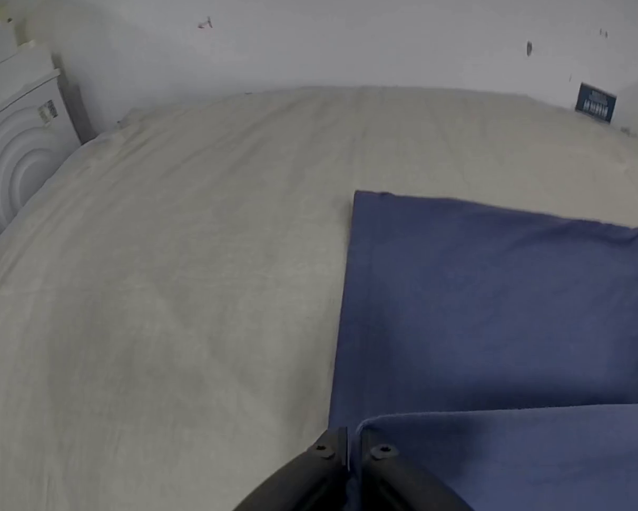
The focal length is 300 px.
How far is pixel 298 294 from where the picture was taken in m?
0.227

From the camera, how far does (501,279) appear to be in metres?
0.208

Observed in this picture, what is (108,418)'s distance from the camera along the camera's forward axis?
0.168 metres

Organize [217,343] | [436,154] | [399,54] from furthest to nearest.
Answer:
[399,54] > [436,154] > [217,343]

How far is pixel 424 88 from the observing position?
72.6cm

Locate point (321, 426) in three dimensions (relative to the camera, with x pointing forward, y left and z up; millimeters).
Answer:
(155, 1, -100)

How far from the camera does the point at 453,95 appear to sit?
2.152ft

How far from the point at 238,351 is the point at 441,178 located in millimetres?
289

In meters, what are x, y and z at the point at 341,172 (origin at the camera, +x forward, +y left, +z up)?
(0.354, -0.026, 0.100)

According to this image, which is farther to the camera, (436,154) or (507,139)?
(507,139)

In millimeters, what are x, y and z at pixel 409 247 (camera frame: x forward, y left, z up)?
(245, -76, 8)

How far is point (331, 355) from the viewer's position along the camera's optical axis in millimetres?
188

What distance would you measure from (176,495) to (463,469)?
174 mm

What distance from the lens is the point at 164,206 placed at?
35.6cm

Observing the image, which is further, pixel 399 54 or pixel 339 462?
pixel 399 54

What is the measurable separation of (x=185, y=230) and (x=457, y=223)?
10.97 inches

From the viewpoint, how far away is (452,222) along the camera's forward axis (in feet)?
0.860

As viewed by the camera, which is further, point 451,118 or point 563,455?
point 451,118

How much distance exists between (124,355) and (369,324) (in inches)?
7.93

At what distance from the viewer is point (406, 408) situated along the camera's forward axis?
5.98 inches

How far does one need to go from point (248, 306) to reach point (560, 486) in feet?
0.847

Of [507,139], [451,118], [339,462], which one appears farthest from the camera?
[451,118]

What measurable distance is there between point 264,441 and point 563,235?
0.333 m
